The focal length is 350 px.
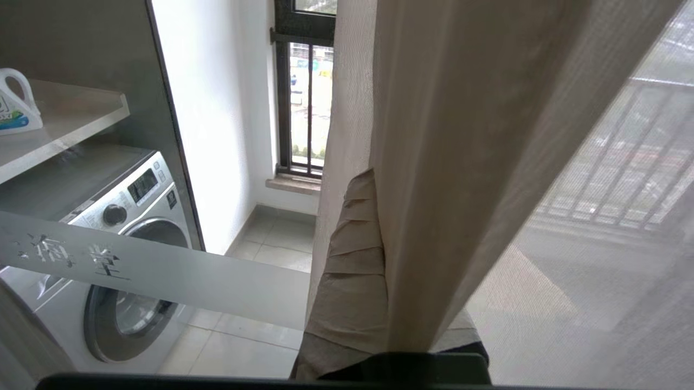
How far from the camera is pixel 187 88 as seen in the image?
4.199 feet

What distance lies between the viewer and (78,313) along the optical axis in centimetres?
93.2

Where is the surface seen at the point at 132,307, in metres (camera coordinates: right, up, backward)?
(-0.704, -0.346, -1.138)

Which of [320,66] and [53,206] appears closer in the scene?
[53,206]

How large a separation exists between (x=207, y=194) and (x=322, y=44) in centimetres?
88.4

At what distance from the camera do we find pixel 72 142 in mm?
1052

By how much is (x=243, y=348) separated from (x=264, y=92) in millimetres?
1194

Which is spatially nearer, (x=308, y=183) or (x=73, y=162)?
(x=73, y=162)

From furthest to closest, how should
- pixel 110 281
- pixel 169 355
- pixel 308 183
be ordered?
pixel 308 183, pixel 169 355, pixel 110 281

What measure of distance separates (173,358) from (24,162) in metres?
0.912

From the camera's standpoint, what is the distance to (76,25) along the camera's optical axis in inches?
41.86

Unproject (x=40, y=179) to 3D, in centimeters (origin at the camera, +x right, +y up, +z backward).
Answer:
(-88.6, 6.3, -100.1)

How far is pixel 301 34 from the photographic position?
1663mm

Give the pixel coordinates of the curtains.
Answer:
[444,162]

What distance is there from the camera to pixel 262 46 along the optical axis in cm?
162.1

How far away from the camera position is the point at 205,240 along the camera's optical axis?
1.576 m

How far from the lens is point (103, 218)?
975 mm

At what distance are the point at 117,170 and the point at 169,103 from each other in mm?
293
